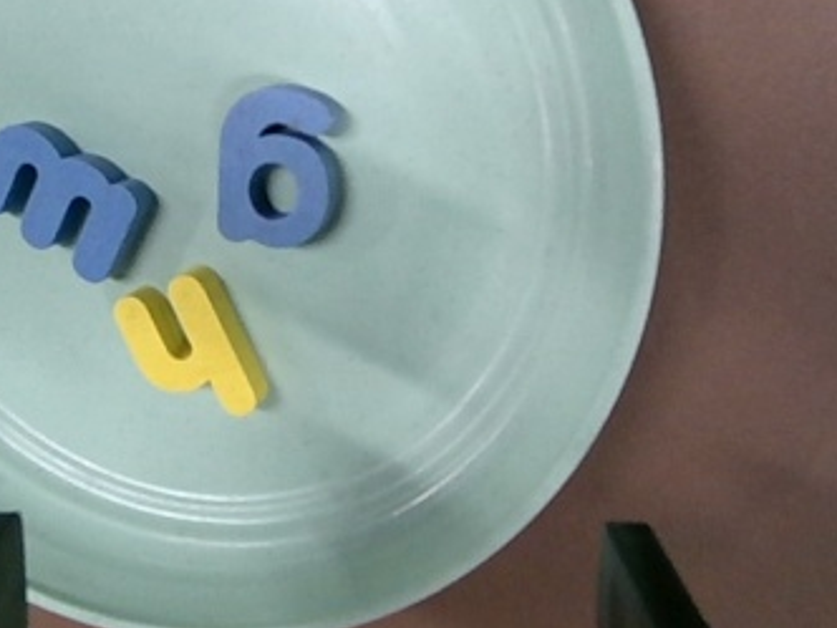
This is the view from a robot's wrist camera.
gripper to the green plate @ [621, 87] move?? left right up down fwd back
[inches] 2.1 in right, then 3.2 in up, then 0.4 in forward
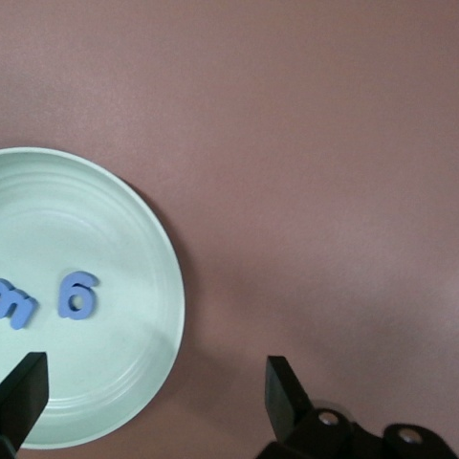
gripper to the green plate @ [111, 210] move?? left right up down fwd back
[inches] 1.4 in left, then 2.7 in up, then 3.7 in forward
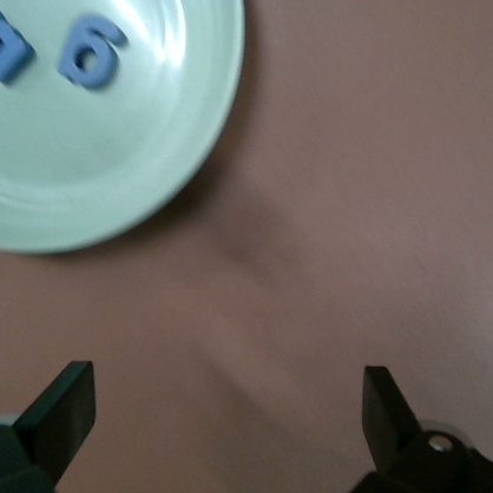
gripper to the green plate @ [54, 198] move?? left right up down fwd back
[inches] 3.6 in left, then 2.5 in up, then 2.7 in forward
